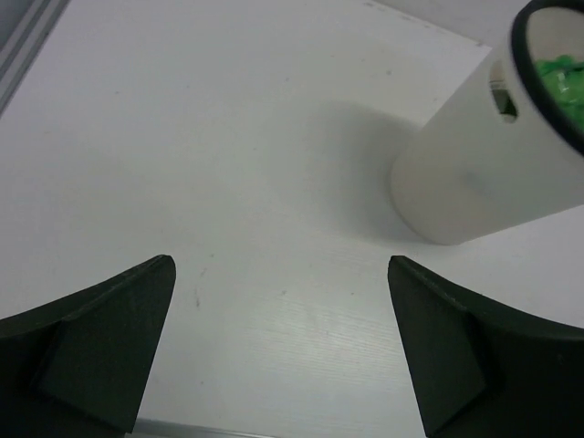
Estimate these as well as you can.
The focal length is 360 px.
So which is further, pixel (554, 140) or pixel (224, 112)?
pixel (224, 112)
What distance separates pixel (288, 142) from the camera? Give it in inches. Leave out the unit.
18.9
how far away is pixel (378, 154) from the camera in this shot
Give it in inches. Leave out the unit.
20.2
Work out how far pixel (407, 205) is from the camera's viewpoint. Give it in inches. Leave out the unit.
18.3
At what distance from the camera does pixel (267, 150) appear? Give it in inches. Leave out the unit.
18.4
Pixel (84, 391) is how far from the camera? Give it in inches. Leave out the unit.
3.4
